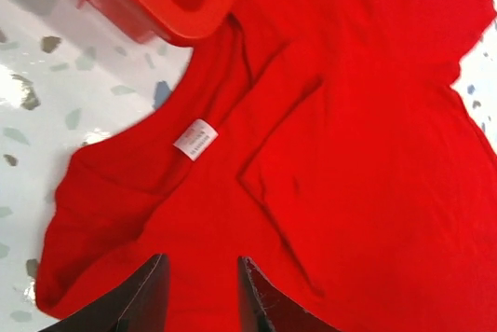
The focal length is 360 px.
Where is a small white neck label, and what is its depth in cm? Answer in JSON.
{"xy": [200, 135], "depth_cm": 24.3}
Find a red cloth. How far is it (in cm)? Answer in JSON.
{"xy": [349, 174], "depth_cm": 33.4}
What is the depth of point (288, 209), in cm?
30.1
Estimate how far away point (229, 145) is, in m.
0.272
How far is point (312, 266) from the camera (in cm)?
32.3
